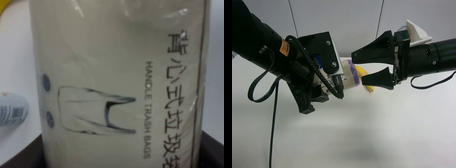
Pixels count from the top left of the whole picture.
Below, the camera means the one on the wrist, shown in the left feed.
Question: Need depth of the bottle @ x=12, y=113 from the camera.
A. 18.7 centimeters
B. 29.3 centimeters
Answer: B

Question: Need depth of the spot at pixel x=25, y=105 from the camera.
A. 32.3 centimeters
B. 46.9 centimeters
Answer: A

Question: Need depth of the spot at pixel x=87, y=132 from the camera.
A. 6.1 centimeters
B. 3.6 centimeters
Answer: A

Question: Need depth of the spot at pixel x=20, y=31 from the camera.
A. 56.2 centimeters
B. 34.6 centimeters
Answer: B

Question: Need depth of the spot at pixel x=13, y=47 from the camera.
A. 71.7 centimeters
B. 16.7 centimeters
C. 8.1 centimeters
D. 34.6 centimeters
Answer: D

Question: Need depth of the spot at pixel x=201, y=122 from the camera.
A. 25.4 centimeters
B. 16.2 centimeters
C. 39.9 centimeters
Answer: A

